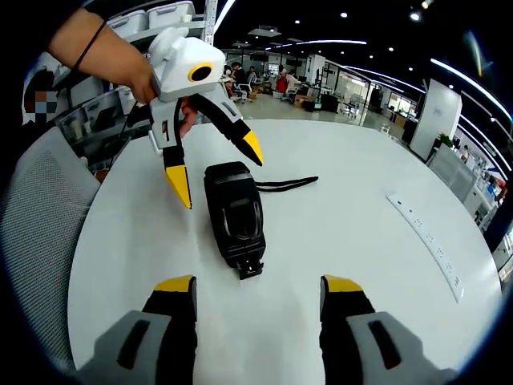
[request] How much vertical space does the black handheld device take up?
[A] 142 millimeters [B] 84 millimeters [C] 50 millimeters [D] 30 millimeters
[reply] B
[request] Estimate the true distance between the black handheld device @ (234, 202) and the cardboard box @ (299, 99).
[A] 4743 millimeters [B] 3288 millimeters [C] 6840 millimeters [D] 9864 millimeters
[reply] A
